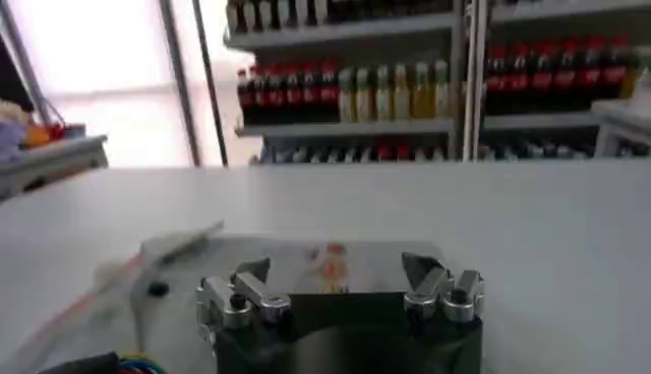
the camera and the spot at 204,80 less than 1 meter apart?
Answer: No
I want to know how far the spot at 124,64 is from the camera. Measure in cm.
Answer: About 219.8 centimeters
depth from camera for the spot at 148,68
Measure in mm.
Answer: About 2169 millimeters
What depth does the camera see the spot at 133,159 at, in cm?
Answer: About 249.6 centimeters
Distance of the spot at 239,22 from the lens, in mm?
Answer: About 1331 millimeters
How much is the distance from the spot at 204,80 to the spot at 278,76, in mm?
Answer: About 985 millimeters
